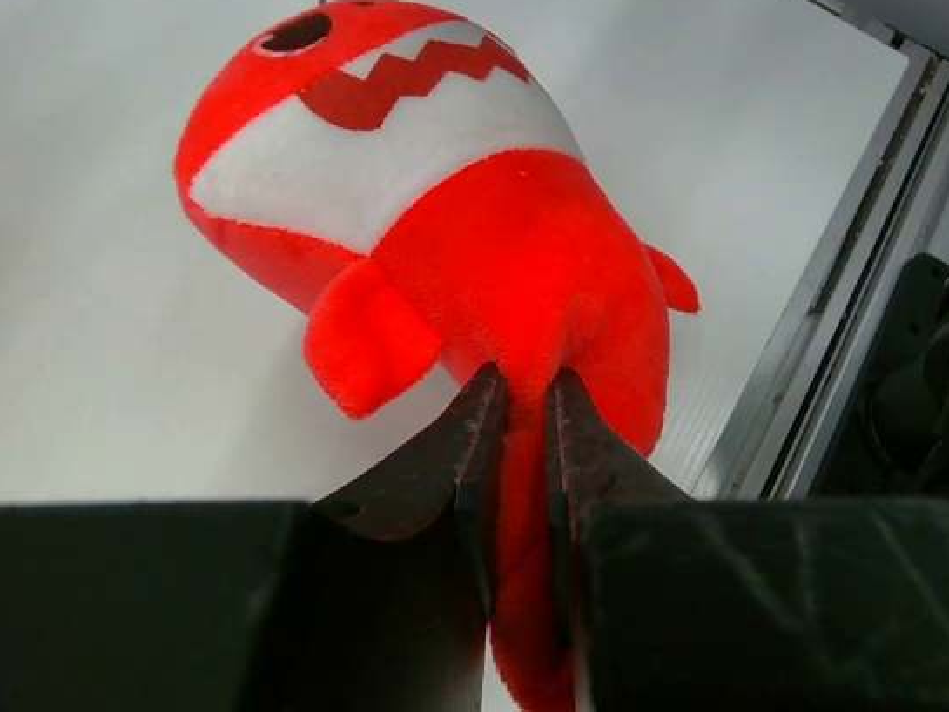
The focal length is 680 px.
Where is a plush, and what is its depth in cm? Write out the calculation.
Pixel: (375, 159)
Edges: (350, 415), (629, 226)
Size in the image = sqrt((629 - 350)^2 + (415 - 226)^2) = 337 px
Actual size: about 7.8 cm
Distance from the camera = focal length * actual size / size in the image = 680 * 7.8 / 337 = 15.7 cm
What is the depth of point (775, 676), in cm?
2.9
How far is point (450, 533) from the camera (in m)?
0.062
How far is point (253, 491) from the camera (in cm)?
29.9
